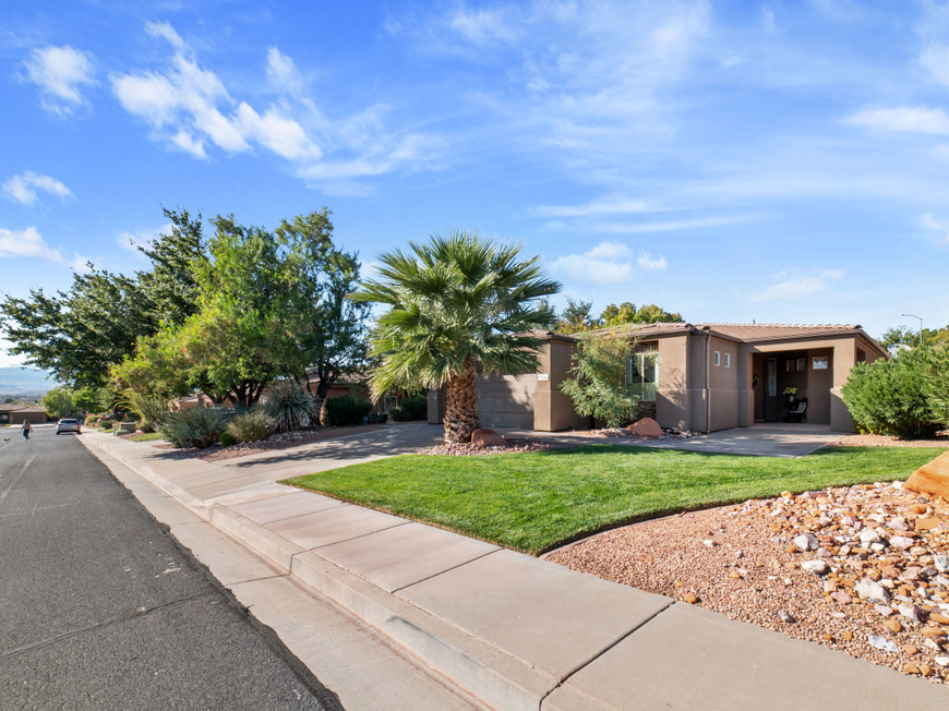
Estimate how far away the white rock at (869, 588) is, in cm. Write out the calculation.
Opposite edges: (857, 582), (887, 602)
True span: about 24.7 cm
Apparent span = sqrt((887 - 857)^2 + (602 - 582)^2) = 36 px
Focal length: about 520 px
Depth = focal length * true span / apparent span = 520 * 24.7 / 36 = 356.8 cm
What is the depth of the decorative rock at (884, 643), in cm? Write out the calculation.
Opposite edges: (867, 639), (898, 648)
True span: about 18.9 cm
Apparent span = sqrt((898 - 867)^2 + (648 - 639)^2) = 32 px
Depth = focal length * true span / apparent span = 520 * 18.9 / 32 = 307.1 cm
